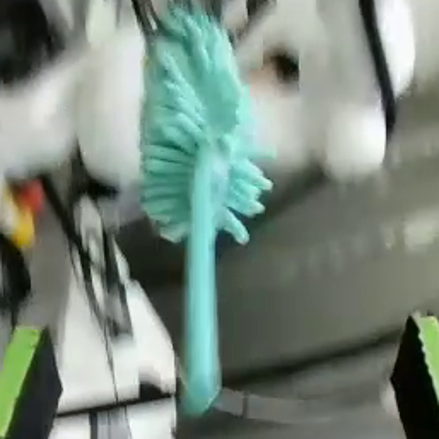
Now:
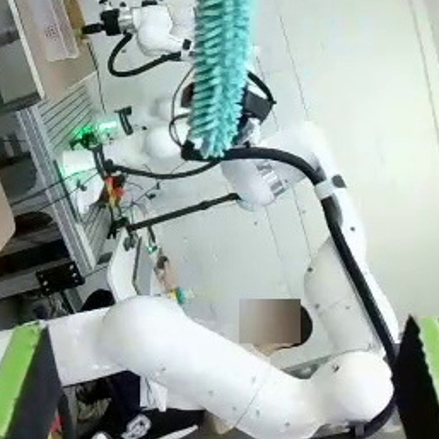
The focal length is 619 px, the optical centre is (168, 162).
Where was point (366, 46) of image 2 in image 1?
out of view
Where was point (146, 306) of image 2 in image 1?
[114, 73]
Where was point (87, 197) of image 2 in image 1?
out of view
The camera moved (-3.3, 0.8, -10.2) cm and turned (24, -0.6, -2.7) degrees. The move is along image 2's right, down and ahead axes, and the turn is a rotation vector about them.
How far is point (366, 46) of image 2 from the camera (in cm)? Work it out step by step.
Same point in image 1: out of view, so can't triangulate
Depth by eye ≈ 343.9 cm
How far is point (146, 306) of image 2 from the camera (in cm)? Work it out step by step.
Same point in image 1: (114, 73)
Lens distortion: small
With the camera's turn undone = (114, 73) rotated by (-24, 0.6, 2.7) degrees = (117, 335)
Disparity in x = 117 − 146 = -29 px
Pixels from centre = 117 − 168 = -51 px
Depth = (focal length × move right − pixels from centre × move ahead) / disparity = (619 × (-3.3) − (-51) × (-10.2)) / (-29) = (-2042.7 − 520.2) / (-29) = -2562.9 / (-29) = 88.4 cm
